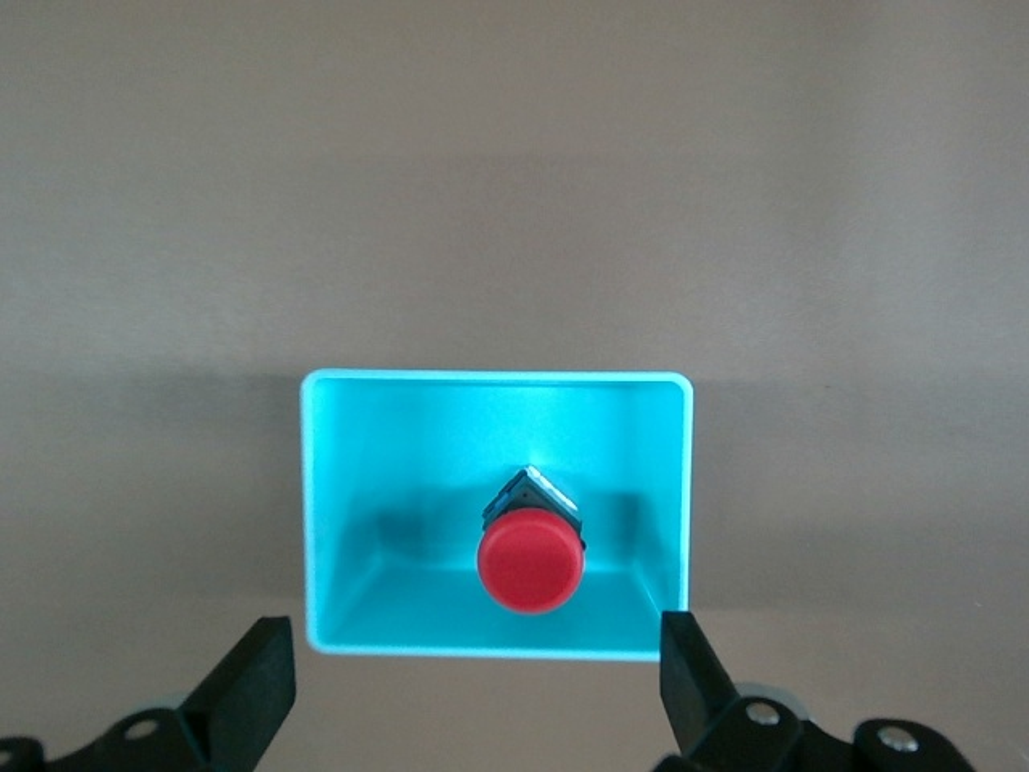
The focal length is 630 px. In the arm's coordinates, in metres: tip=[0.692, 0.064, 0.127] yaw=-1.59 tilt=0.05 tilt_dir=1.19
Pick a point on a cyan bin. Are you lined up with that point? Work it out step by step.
Cyan bin: at (330, 500)
Where the gripper would land: (497, 555)
Offset right in the picture ≈ -0.068 m
Offset up in the picture ≈ 0.015 m
Picture right, in the arm's axes = (cos(yaw), sin(yaw)) = (cos(-1.59), sin(-1.59)) = (-0.019, -1.000)
Picture up, in the arm's axes = (-sin(yaw), cos(yaw)) = (1.000, -0.019)
Move = offset right × picture right + offset up × picture up = -0.068 × (-0.019, -1.000) + 0.015 × (1.000, -0.019) = (0.016, 0.068) m
Goal = tip + move = (0.692, 0.064) + (0.016, 0.068) = (0.708, 0.132) m
Length of the move = √(0.016² + 0.068²) = 0.070 m
Lined up (within 0.02 m)? 0.070 ≥ 0.02, so no
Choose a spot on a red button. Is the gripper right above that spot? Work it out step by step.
Red button: at (529, 560)
Where the gripper would land: (497, 555)
Offset right in the picture ≈ 0.011 m
Offset up in the picture ≈ -0.002 m
Picture right, in the arm's axes = (cos(yaw), sin(yaw)) = (cos(-1.59), sin(-1.59)) = (-0.019, -1.000)
Picture up, in the arm's axes = (-sin(yaw), cos(yaw)) = (1.000, -0.019)
Move = offset right × picture right + offset up × picture up = 0.011 × (-0.019, -1.000) + (-0.002) × (1.000, -0.019) = (-0.002, -0.011) m
Goal = tip + move = (0.692, 0.064) + (-0.002, -0.011) = (0.690, 0.053) m
Length of the move = √((-0.002)² + (-0.011)²) = 0.011 m
Lined up (within 0.02 m)? 0.011 < 0.02, so yes
